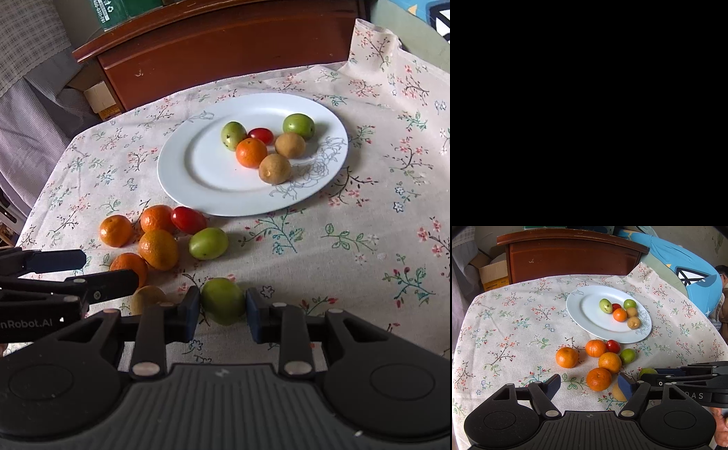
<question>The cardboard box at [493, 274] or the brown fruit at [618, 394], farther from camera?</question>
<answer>the cardboard box</answer>
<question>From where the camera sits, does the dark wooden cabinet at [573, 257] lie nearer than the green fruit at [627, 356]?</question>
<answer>no</answer>
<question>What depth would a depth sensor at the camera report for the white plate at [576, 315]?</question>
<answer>24.7 centimeters</answer>
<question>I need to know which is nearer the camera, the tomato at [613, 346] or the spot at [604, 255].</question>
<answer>the tomato at [613, 346]</answer>
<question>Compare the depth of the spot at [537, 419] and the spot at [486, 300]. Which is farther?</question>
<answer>the spot at [486, 300]</answer>
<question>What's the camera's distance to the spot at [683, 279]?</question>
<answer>27.1 centimeters</answer>
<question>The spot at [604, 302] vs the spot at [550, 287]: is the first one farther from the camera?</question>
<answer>no</answer>
